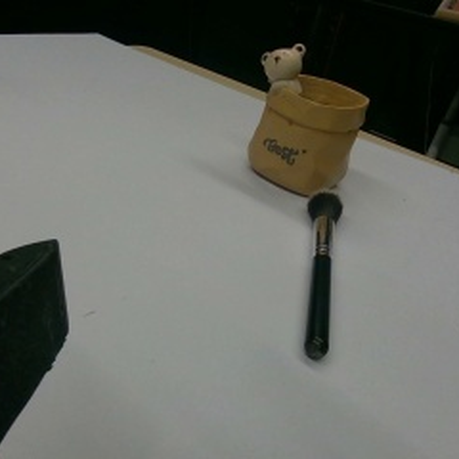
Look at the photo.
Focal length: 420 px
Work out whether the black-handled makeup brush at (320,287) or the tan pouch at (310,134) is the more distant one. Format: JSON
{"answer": "tan pouch"}
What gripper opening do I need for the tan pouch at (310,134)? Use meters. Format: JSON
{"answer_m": 0.072}
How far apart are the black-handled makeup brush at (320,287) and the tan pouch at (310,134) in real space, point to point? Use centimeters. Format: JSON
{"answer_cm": 13.0}
